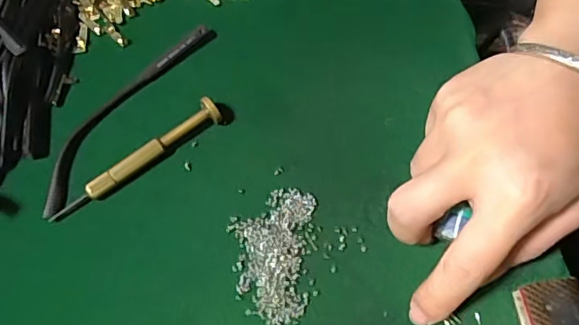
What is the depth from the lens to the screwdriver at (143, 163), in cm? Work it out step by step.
Opposite edges: (47, 219), (221, 110)
Actual size across the line of sight ~ 10.3 cm
Apparent size = sqrt((221 - 47)**2 + (219 - 110)**2) = 205 px
Focal length ~ 500 px
Distance = focal length * actual size / apparent size = 500 * 10.3 / 205 = 25.1 cm
